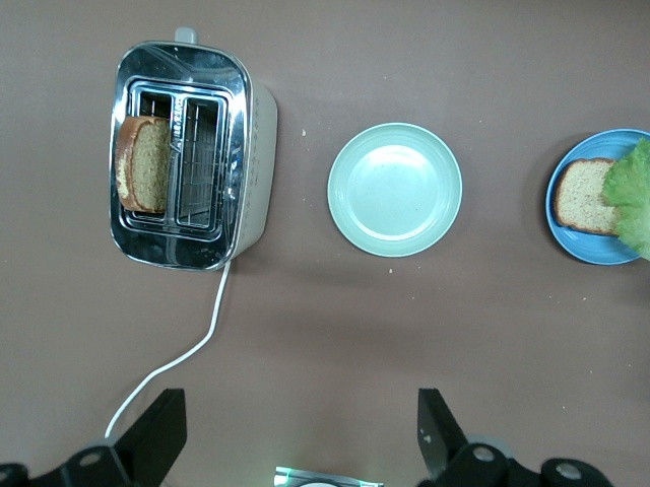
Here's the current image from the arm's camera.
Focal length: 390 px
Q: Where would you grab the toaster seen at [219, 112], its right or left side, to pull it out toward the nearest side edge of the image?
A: left
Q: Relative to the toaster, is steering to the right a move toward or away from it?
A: away from
